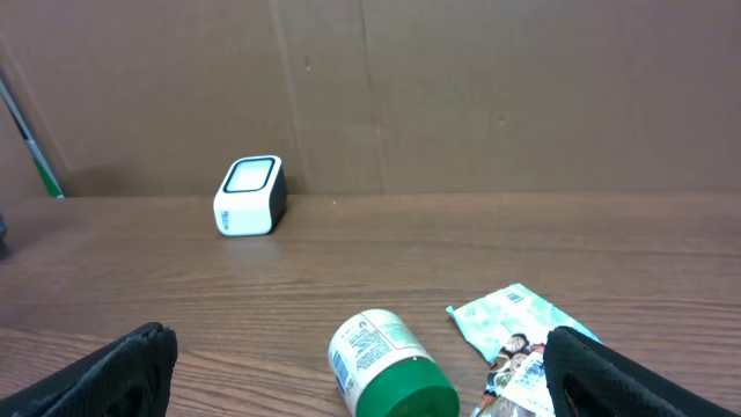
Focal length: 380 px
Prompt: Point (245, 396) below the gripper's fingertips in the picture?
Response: Yes

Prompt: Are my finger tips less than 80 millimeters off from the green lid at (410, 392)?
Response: No

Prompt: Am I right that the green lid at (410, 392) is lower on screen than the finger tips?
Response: Yes

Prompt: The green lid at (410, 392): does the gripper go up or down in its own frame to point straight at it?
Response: Down

